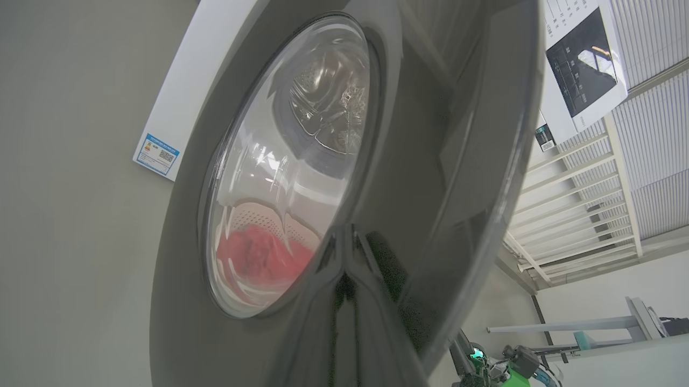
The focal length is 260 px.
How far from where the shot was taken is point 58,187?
509mm
